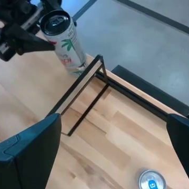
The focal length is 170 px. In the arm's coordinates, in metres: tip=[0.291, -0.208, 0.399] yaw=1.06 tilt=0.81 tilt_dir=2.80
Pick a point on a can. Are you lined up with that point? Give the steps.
Can: at (63, 39)
Spot straight below the gripper: (132, 162)
Offset right in the picture ≈ -0.103 m
Offset up in the picture ≈ 0.194 m
Picture right, in the arm's axes = (cos(yaw), sin(yaw)) = (cos(1.06), sin(1.06)) = (0.489, 0.872)
Picture up, in the arm's axes = (-sin(yaw), cos(yaw)) = (-0.872, 0.489)
Move = offset right · picture right + offset up · picture up = -0.103 · (0.489, 0.872) + 0.194 · (-0.872, 0.489) = (-0.220, 0.005) m
Target = tip + move = (0.291, -0.208) + (-0.220, 0.005) = (0.071, -0.203) m
Length of the move = √((-0.220)² + 0.005²) = 0.220 m
Lined up (within 0.02 m)? 0.220 ≥ 0.02, so no
